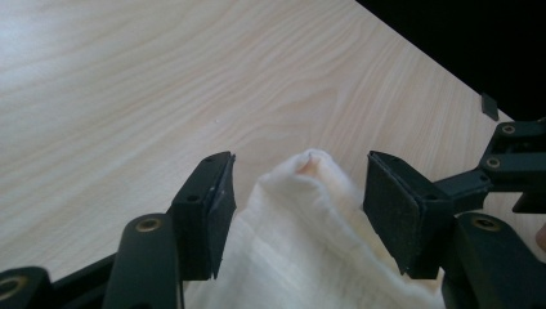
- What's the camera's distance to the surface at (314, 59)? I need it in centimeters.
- 25.1 centimeters
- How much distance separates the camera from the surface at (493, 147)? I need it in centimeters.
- 14.0 centimeters
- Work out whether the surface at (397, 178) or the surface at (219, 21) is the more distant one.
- the surface at (219, 21)
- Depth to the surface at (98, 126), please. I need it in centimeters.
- 14.2 centimeters
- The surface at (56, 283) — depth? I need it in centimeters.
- 6.0 centimeters
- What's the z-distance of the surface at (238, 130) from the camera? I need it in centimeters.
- 17.4 centimeters
